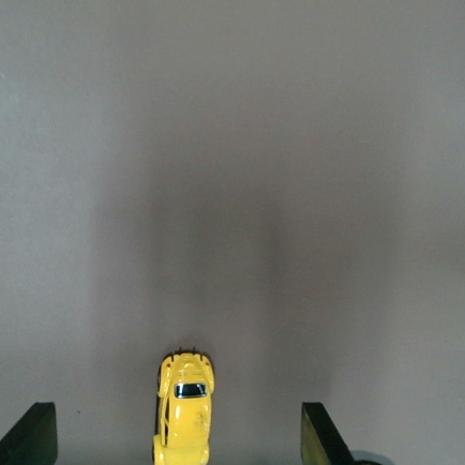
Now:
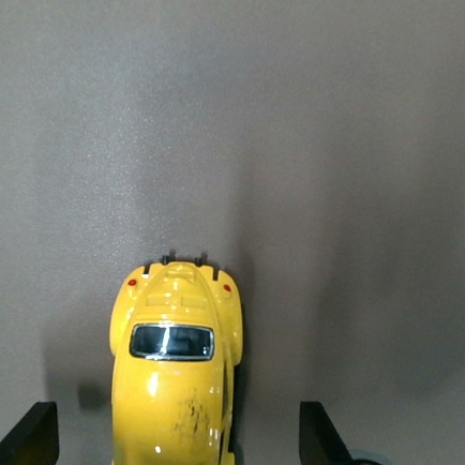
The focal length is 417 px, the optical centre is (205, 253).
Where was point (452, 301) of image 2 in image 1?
[293, 360]
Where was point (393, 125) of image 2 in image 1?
[270, 294]
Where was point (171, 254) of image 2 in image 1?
[180, 349]
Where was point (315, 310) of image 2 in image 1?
[240, 368]
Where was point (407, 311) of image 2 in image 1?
[276, 365]
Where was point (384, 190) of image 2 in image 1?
[267, 318]
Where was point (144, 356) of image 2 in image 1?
[179, 397]
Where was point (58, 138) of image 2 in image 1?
[132, 303]
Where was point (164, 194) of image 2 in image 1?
[178, 324]
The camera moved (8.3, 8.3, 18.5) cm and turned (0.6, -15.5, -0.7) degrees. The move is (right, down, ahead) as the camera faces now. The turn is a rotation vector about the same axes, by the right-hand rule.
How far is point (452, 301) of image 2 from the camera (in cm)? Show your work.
Match in image 1: (293, 360)
Lens distortion: small
Without the rotation = (293, 360) rotated by (-0.6, 15.5, 0.7) degrees = (420, 378)
Disparity in y = 378 - 301 = 77 px
Pixels from centre = 378 - 253 = 125 px
Depth = (focal length * move down - pixels from centre * move ahead) / disparity = (417 * 8.3 - 125 * 18.5) / 77 = (3461.1 - 2312.5) / 77 = 1148.6 / 77 = 14.9 cm
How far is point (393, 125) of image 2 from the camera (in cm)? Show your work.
Match in image 1: (270, 294)
Lens distortion: small
Without the rotation = (270, 294) rotated by (-0.6, 15.5, 0.7) degrees = (393, 304)
Disparity in y = 304 - 125 = 179 px
Pixels from centre = 304 - 253 = 51 px
Depth = (focal length * move down - pixels from centre * move ahead) / disparity = (417 * 8.3 - 51 * 18.5) / 179 = (3461.1 - 943.5) / 179 = 2517.6 / 179 = 14.1 cm
